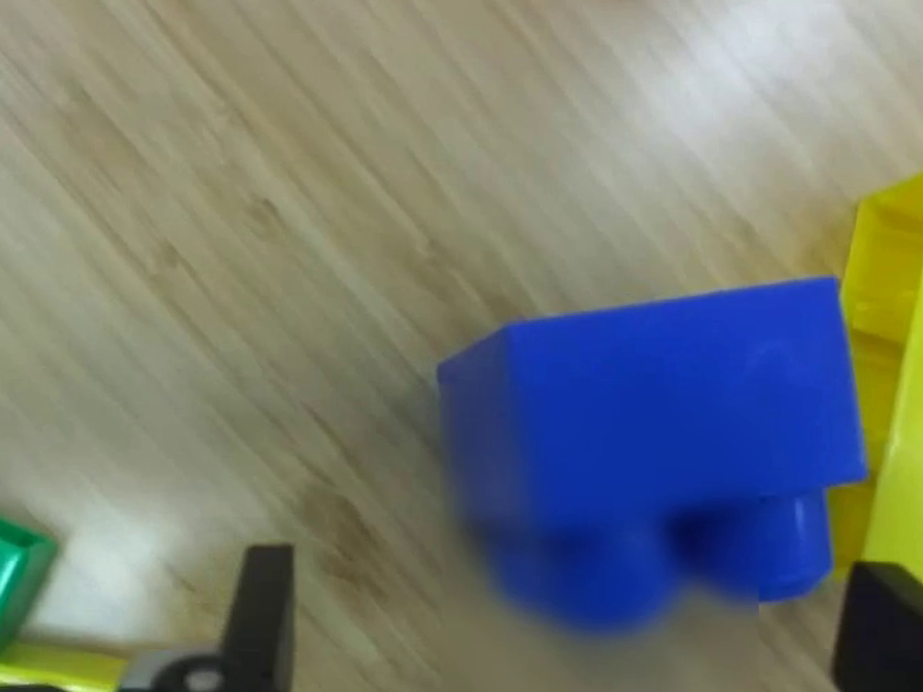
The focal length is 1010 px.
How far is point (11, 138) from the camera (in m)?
0.22
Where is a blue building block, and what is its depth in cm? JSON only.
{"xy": [652, 418], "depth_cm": 17.2}
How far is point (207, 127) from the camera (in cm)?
22.7
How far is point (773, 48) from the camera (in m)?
0.25
